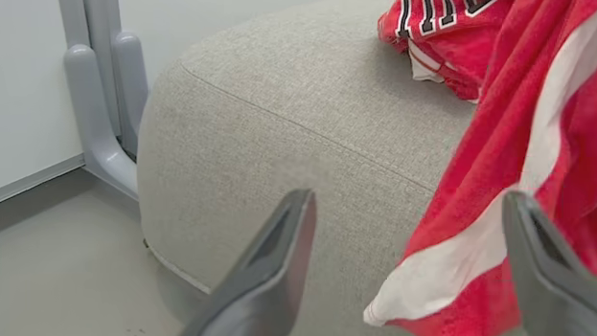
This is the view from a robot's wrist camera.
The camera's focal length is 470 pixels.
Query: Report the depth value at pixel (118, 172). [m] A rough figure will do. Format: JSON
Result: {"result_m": 0.72}
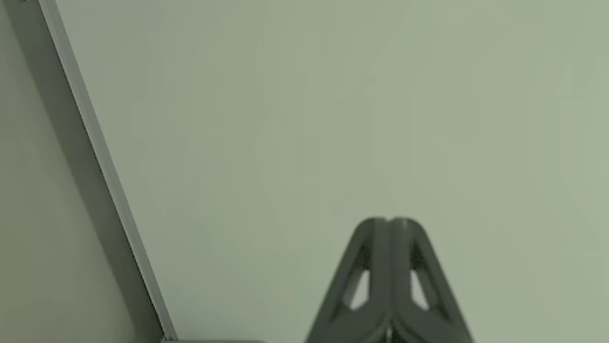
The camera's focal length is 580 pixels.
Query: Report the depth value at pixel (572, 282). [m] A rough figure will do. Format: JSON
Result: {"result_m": 0.75}
